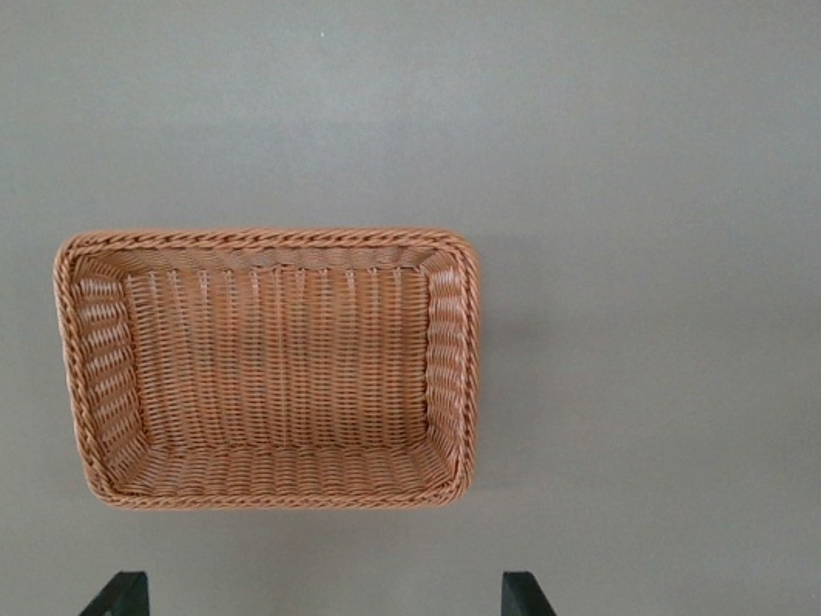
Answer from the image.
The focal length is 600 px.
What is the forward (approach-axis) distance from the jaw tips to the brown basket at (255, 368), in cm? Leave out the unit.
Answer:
39.9
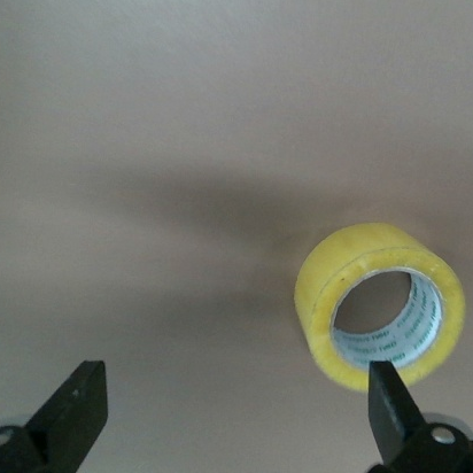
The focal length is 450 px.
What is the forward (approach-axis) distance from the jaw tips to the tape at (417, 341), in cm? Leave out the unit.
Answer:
15.9
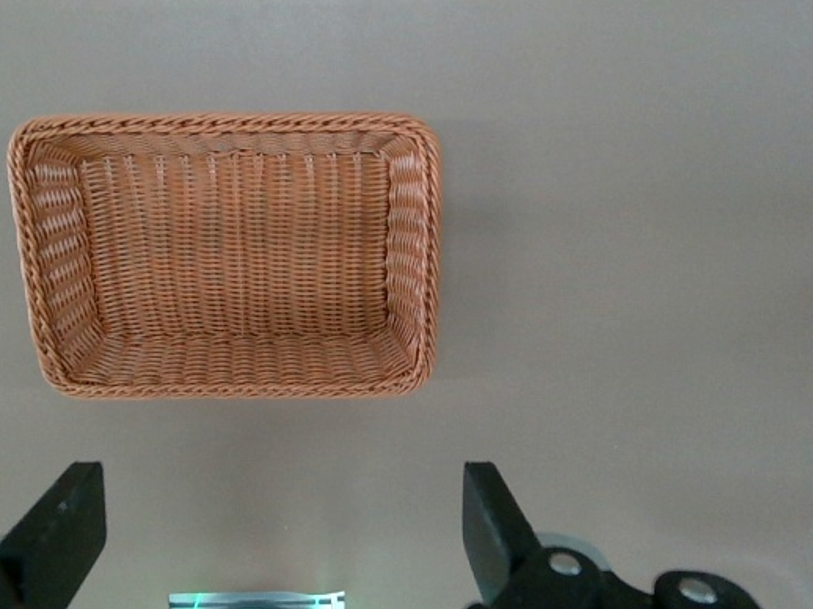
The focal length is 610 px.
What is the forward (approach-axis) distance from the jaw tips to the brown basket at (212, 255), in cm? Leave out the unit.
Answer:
39.9
